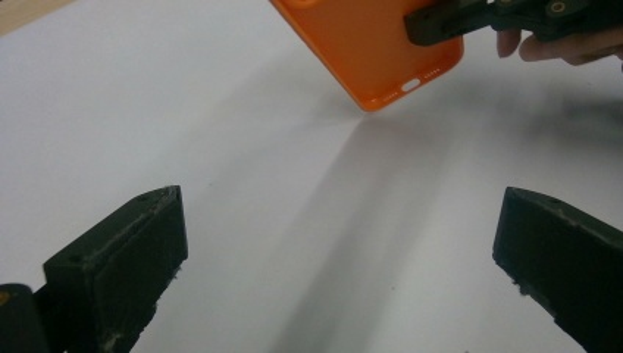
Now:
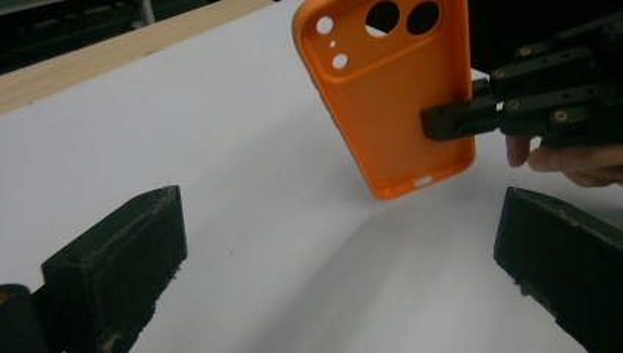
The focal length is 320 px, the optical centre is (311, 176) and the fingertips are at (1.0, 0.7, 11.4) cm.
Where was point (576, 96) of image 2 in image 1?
out of view
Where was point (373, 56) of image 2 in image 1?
out of view
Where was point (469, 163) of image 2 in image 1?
[457, 61]
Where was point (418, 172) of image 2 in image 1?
[404, 77]
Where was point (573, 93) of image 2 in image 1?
out of view
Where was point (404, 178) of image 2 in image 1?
[391, 84]
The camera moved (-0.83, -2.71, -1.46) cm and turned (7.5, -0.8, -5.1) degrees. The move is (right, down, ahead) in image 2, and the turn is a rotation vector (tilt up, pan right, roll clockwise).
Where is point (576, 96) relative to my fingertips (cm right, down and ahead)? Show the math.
Match in image 1: out of view, so can't triangulate
Depth ~ 16.2 cm
Right of the camera ~ 13.6 cm
Down from the camera ~ -4.1 cm
From the fingertips = (right, down, depth) - fingertips = (13.6, -4.1, 16.2) - (1.0, 0.7, 11.4) = (12.6, -4.8, 4.8) cm
Would closing now pinch that exact spot? no
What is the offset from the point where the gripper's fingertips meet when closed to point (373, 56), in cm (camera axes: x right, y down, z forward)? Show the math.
Match in image 1: out of view, so can't triangulate
Depth ~ 16.0 cm
Right of the camera = (x - centre x) * depth / focal length = (373 - 311) * 16.0 / 320 = 3.1 cm
Down from the camera = (y - centre y) * depth / focal length = (56 - 176) * 16.0 / 320 = -6.0 cm
From the fingertips = (right, down, depth) - fingertips = (3.1, -6.0, 16.0) - (1.0, 0.7, 11.4) = (2.1, -6.7, 4.6) cm
Would closing now pinch that exact spot? no
